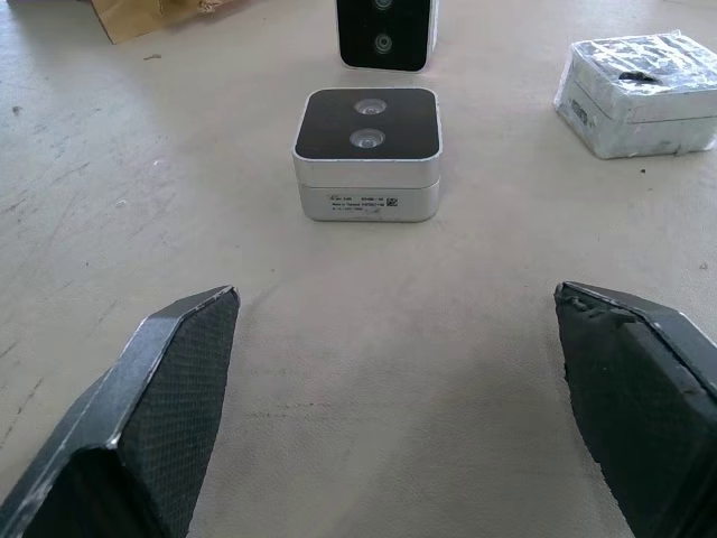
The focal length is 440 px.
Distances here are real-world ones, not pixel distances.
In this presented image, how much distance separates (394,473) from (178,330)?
0.050 metres

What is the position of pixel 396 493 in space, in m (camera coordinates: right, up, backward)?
(0.008, -0.044, -0.084)

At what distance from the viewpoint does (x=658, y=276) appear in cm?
11.5

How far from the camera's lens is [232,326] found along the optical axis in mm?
105

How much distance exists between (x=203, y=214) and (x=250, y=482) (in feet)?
0.282

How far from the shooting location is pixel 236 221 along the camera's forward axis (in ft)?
0.455

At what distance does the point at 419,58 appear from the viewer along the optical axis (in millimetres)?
195

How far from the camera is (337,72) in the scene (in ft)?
0.685

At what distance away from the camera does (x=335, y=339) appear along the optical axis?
0.356 feet

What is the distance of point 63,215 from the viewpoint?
0.148 metres

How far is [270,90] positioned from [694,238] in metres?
0.169

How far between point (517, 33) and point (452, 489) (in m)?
0.230

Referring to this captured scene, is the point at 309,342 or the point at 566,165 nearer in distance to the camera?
the point at 309,342

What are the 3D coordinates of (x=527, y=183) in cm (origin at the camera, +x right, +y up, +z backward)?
(5.7, 2.7, -14.5)

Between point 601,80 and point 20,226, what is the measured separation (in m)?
0.198

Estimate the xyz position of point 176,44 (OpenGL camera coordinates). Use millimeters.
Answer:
(-98, 122, -244)

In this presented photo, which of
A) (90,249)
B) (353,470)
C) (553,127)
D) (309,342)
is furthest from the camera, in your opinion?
(553,127)

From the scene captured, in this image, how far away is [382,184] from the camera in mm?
126

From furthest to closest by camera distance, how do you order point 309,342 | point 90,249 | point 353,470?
point 90,249, point 309,342, point 353,470

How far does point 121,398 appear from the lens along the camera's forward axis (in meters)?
0.060

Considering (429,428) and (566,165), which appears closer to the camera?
(429,428)

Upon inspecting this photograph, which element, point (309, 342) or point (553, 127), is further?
point (553, 127)

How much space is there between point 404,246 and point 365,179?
0.022 m
